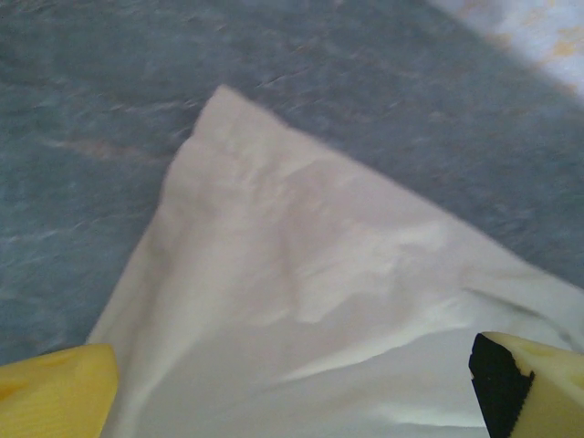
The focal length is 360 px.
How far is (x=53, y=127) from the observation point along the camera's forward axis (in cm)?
19.1

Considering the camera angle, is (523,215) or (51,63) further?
(523,215)

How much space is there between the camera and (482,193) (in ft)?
1.119

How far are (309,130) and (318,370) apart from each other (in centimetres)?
16.5

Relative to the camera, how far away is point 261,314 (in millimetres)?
191

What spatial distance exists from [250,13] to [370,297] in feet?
0.746

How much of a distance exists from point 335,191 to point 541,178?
307mm

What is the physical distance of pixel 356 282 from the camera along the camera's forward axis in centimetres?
21.5

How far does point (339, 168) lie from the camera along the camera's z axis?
23.1 centimetres

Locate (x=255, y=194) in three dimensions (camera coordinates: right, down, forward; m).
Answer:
(-0.018, -0.014, 0.201)

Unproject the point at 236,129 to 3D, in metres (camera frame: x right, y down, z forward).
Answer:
(-0.030, -0.053, 0.210)

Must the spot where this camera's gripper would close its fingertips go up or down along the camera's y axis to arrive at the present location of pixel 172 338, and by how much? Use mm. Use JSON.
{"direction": "down", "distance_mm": 22}

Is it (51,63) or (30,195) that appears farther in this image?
(51,63)

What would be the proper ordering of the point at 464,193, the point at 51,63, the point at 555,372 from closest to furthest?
the point at 555,372, the point at 51,63, the point at 464,193

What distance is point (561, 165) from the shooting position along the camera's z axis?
16.77 inches

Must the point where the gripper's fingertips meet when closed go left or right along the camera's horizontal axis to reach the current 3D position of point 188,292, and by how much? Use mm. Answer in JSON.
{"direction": "left", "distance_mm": 50}

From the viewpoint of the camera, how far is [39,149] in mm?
185

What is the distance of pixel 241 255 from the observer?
7.50 inches

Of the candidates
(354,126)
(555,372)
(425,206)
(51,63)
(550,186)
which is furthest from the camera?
(550,186)

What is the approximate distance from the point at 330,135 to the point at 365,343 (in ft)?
0.503

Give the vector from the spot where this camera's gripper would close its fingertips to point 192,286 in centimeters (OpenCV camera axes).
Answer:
(-4.9, -0.2, 8.4)

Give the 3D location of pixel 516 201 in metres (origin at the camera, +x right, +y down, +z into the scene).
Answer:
(0.234, -0.019, 0.363)

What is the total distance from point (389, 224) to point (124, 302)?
167 mm

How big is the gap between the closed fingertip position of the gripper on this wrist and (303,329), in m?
0.106

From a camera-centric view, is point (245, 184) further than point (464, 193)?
No

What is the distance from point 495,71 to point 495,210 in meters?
0.187

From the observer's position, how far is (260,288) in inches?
7.60
